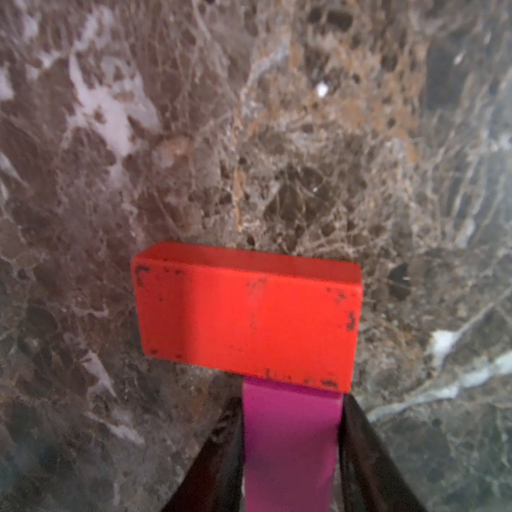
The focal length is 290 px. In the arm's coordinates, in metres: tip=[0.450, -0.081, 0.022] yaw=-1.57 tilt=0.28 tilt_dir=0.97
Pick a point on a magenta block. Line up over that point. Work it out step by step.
Magenta block: pixel (290, 448)
Going straight down, the gripper lands at: (291, 410)
Offset right in the image ≈ 0.002 m
Offset up in the image ≈ -0.002 m
Image right, in the arm's axes = (cos(yaw), sin(yaw)) = (cos(-1.57), sin(-1.57)) = (0.001, -1.000)
Image up, in the arm's axes = (-sin(yaw), cos(yaw)) = (1.000, 0.001)
Move = offset right × image right + offset up × image up = 0.002 × (0.001, -1.000) + (-0.002) × (1.000, 0.001) = (-0.002, -0.002) m
Target = tip + move = (0.450, -0.081) + (-0.002, -0.002) = (0.448, -0.083) m
Distance to move = √((-0.002)² + (-0.002)²) = 0.003 m
Lined up already (within 0.02 m)? 0.003 < 0.02, so yes
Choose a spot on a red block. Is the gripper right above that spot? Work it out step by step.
Red block: pixel (247, 314)
Going straight down, the gripper lands at: (291, 410)
Offset right in the image ≈ -0.010 m
Offset up in the image ≈ 0.039 m
Image right, in the arm's axes = (cos(yaw), sin(yaw)) = (cos(-1.57), sin(-1.57)) = (0.001, -1.000)
Image up, in the arm's axes = (-sin(yaw), cos(yaw)) = (1.000, 0.001)
Move = offset right × image right + offset up × image up = -0.010 × (0.001, -1.000) + 0.039 × (1.000, 0.001) = (0.039, 0.010) m
Target = tip + move = (0.450, -0.081) + (0.039, 0.010) = (0.489, -0.071) m
Distance to move = √(0.039² + 0.010²) = 0.040 m
Lined up (within 0.02 m)? 0.040 ≥ 0.02, so no
